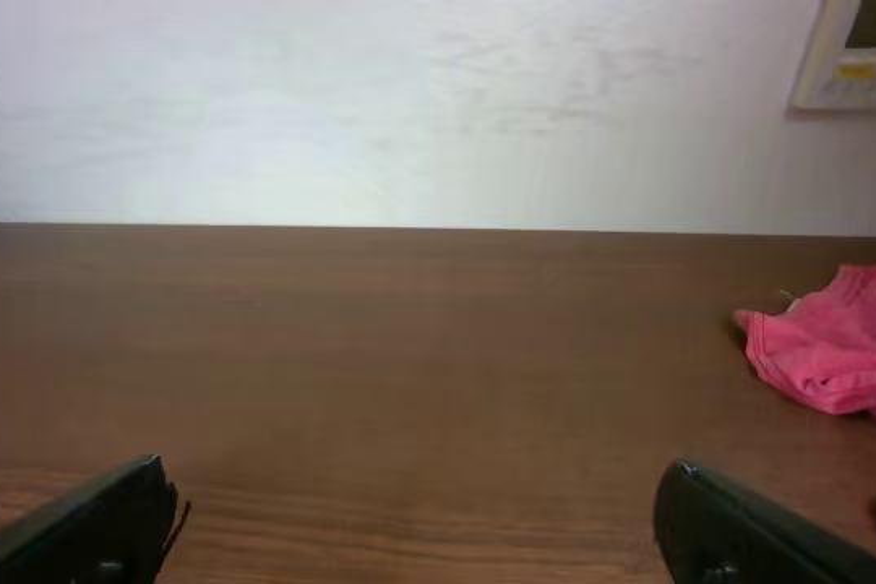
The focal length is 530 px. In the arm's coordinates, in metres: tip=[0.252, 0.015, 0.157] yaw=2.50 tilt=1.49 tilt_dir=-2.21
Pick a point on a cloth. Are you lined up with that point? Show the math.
Cloth: pixel (844, 351)
Where the gripper would land if it went straight down: below the image
Error right in the image ≈ 0.291 m
Error up in the image ≈ 0.229 m
Image right, in the arm's axes = (cos(yaw), sin(yaw)) = (cos(2.50), sin(2.50)) = (-0.801, 0.598)
Image up, in the arm's axes = (-sin(yaw), cos(yaw)) = (-0.598, -0.801)
Move = error right · image right + error up · image up = 0.291 · (-0.801, 0.598) + 0.229 · (-0.598, -0.801) = (-0.370, -0.009) m
Goal = tip + move = (0.252, 0.015) + (-0.370, -0.009) = (-0.118, 0.006) m
Length of the move = √((-0.370)² + (-0.009)²) = 0.370 m
Lined up (within 0.02 m)? 0.370 ≥ 0.02, so no
